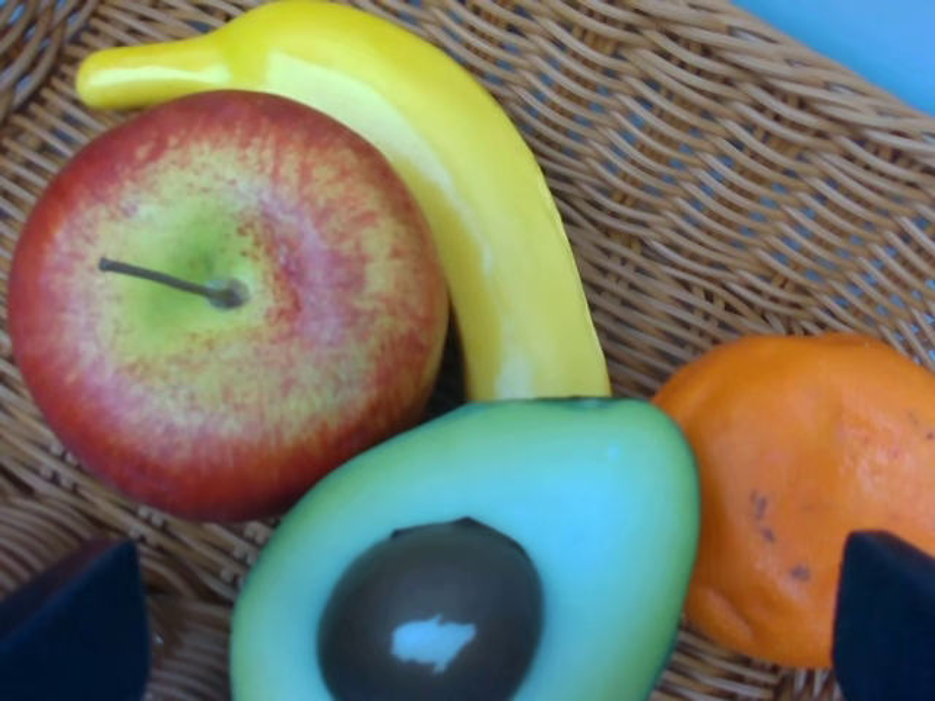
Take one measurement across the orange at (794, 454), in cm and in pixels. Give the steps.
Real span ≈ 6.5 cm
Endpoints: (794, 336), (794, 666)
Apparent span = 666 − 336 = 330 px
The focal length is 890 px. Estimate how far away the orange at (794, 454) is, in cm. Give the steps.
Distance = focal length × real span ÷ apparent span = 890 × 6.5 ÷ 330 = 17.5 cm
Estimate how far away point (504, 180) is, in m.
0.193
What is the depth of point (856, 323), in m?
0.224
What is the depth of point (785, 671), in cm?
22.5
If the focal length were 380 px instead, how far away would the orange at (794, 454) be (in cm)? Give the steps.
Distance = focal length × real span ÷ apparent span = 380 × 6.5 ÷ 330 = 7.5 cm
